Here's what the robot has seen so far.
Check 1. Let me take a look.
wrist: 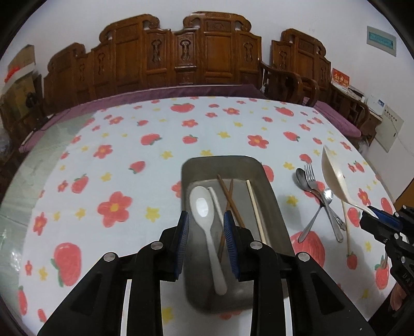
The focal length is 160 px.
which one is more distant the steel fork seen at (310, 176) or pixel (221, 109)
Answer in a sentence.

Pixel (221, 109), it's more distant.

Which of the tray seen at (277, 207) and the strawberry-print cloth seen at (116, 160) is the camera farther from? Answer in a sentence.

The strawberry-print cloth is more distant.

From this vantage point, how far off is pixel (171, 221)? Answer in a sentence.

That's 22.6 cm.

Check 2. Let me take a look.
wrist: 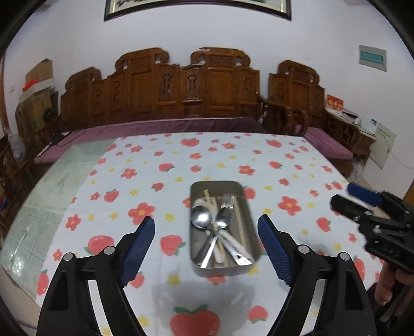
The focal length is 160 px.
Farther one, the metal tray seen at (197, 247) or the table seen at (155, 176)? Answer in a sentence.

The table is further.

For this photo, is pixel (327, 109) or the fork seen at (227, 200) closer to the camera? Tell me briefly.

Looks like the fork seen at (227, 200).

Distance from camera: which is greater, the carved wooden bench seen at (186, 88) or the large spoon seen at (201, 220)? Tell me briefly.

Probably the carved wooden bench.

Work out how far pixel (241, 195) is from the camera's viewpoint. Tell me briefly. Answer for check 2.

Roughly 36.5 cm.

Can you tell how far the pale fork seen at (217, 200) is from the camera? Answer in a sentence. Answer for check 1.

The depth is 24.6 cm.

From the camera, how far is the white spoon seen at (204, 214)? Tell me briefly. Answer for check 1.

Estimated at 22.1 cm.

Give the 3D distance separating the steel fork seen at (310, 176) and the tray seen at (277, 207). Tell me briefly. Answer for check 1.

Roughly 16.0 cm in a straight line.

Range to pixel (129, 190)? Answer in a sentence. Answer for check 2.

The camera is 42.2 cm from pixel (129, 190).

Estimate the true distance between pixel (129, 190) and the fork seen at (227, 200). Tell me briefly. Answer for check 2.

Approximately 27.6 cm.

